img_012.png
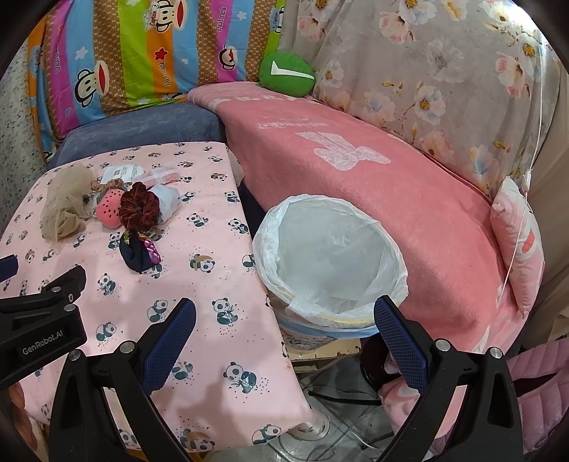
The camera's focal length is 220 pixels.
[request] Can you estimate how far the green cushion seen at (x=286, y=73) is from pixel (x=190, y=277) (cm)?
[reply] about 130.4cm
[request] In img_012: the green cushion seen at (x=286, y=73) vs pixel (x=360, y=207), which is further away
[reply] the green cushion seen at (x=286, y=73)
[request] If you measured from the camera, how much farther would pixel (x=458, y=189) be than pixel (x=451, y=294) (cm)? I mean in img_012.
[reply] about 31.3cm
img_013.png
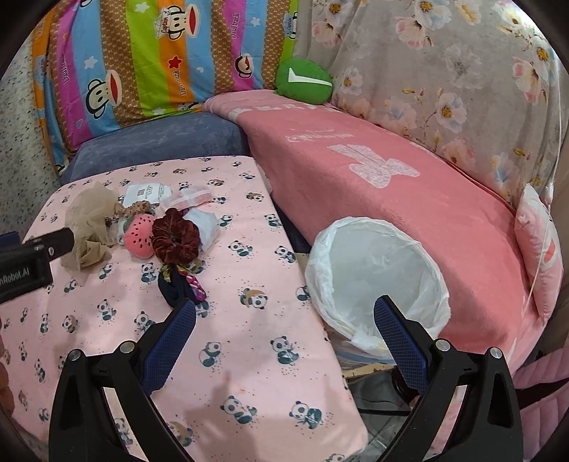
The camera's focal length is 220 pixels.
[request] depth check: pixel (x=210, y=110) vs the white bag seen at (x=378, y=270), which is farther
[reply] pixel (x=210, y=110)
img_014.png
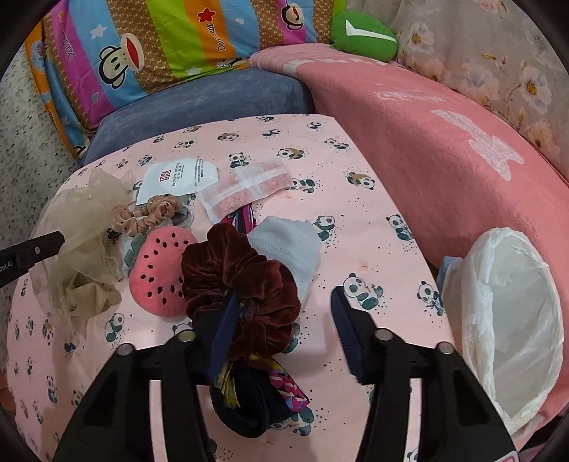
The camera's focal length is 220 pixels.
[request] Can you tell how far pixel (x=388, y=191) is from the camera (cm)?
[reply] about 43.7cm
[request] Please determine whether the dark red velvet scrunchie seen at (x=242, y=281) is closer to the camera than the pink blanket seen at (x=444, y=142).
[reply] yes
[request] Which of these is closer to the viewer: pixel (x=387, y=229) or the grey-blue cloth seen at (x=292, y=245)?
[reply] the grey-blue cloth seen at (x=292, y=245)
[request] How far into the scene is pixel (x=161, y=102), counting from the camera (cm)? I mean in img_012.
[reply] about 86.2cm
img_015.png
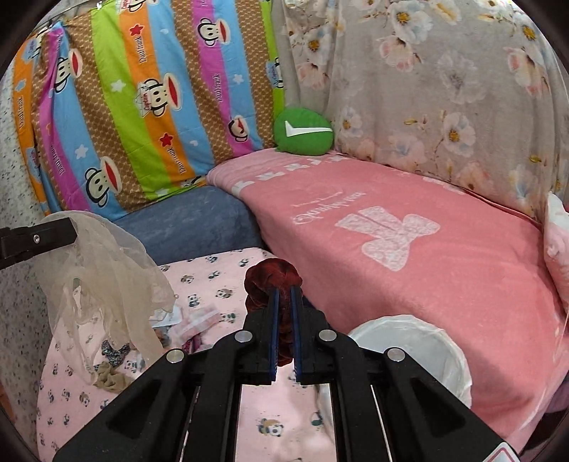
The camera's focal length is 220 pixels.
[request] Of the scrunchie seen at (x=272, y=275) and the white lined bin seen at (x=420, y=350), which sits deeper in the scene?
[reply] the white lined bin
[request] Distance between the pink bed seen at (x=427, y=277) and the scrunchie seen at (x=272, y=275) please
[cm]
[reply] about 39.4cm
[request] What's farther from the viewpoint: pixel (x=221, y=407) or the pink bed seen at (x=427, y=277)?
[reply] the pink bed seen at (x=427, y=277)
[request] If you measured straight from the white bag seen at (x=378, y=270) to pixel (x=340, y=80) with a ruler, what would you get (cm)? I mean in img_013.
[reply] about 113.6cm
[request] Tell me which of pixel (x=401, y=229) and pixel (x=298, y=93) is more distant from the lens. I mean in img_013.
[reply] pixel (x=298, y=93)
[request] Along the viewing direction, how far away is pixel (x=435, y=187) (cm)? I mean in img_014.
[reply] about 32.1cm
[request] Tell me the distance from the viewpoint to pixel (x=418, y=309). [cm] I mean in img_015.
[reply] about 33.7cm
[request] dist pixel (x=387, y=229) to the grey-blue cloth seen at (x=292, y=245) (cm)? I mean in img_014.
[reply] about 11.8cm
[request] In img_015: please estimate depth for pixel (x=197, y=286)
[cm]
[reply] about 47.4cm
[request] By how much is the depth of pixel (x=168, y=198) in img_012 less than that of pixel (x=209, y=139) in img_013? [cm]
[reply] 43.5cm
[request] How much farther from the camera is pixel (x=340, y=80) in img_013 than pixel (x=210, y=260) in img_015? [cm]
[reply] 44.6cm
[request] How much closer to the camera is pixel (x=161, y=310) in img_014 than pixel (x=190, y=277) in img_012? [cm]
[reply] 13.2cm
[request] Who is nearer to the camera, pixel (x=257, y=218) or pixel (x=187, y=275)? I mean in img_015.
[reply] pixel (x=187, y=275)
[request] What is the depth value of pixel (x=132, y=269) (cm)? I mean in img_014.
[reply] about 13.8cm
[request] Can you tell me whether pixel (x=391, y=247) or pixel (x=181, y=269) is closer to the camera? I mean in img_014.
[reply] pixel (x=181, y=269)
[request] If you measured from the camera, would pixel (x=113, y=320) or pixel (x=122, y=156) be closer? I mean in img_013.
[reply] pixel (x=113, y=320)
